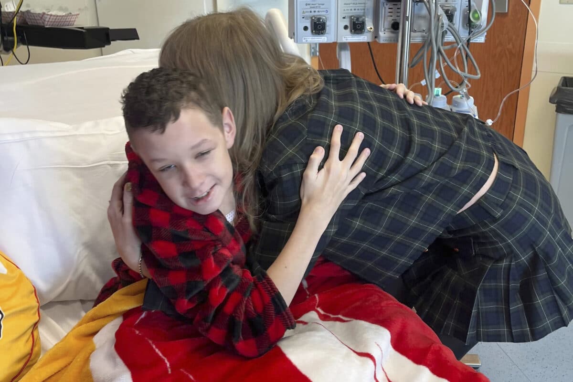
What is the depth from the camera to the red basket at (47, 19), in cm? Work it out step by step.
Edges: (23, 15), (77, 17)
True size across the line of sight ≈ 28.6 cm
Size in pixels = sqrt((77 - 23)^2 + (17 - 15)^2) = 54 px
Focal length ≈ 510 px
Distance from the camera = focal length * true size / size in pixels = 510 * 28.6 / 54 = 270.1 cm
